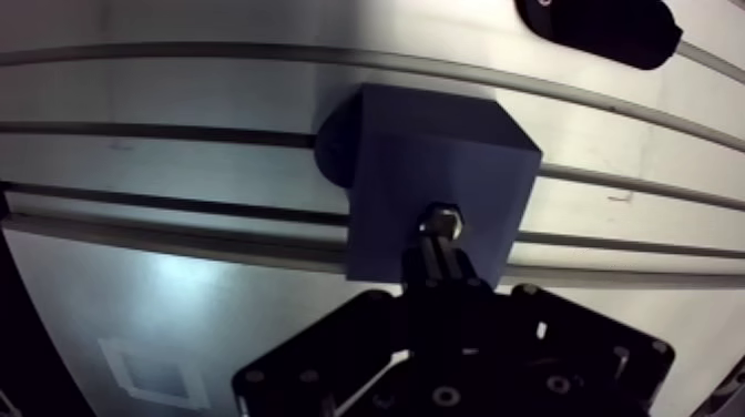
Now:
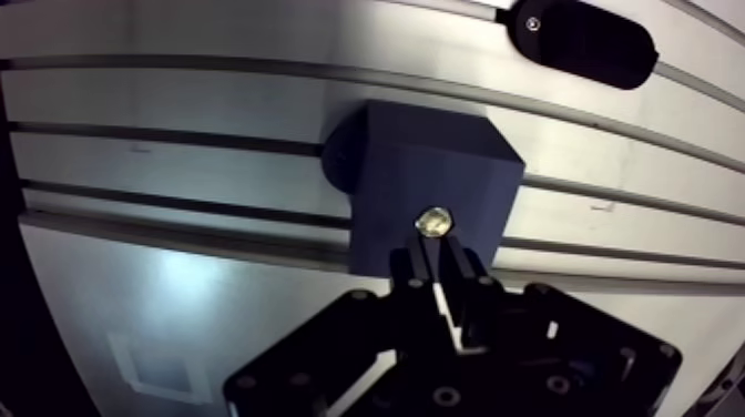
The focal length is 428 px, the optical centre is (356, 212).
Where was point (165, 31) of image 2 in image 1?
[143, 18]
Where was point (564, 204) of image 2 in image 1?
[580, 195]
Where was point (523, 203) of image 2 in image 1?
[539, 195]
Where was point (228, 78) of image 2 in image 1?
[212, 65]
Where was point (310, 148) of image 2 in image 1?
[302, 138]
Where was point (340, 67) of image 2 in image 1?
[333, 49]
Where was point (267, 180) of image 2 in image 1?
[258, 175]
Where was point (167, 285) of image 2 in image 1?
[157, 289]
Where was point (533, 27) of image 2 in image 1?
[545, 0]
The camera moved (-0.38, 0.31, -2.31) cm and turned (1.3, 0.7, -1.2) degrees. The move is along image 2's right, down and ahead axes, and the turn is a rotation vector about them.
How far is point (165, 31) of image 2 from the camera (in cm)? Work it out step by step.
In image 1: (143, 18)
Lens distortion: too large to triangulate
Depth ≈ 21.8 cm
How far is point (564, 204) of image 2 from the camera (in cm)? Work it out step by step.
In image 1: (580, 195)
Lens distortion: too large to triangulate
Depth ≈ 27.6 cm
